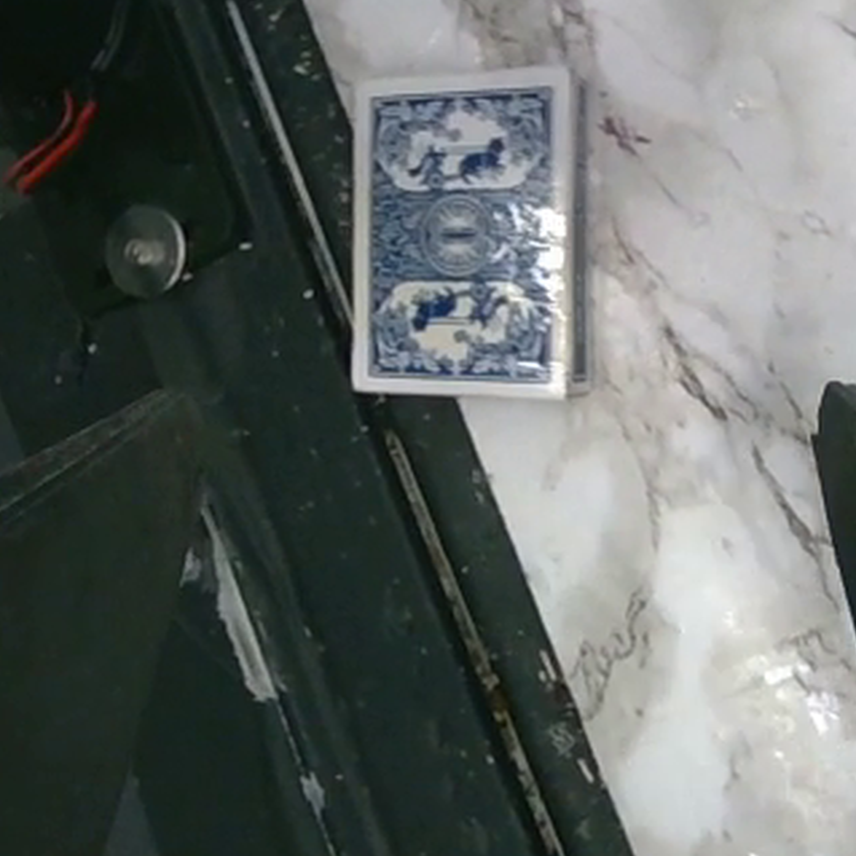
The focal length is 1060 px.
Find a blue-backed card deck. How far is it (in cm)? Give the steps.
Location: (470, 173)
Edge pixels: (469, 76), (469, 393)
Apparent size = 393 - 76 = 317 px
True size ≈ 8.8 cm
Depth = focal length × true size / apparent size = 1060 × 8.8 / 317 = 29.4 cm
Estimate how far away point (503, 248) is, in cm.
28.8
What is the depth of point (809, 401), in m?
0.280
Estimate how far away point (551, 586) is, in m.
0.301
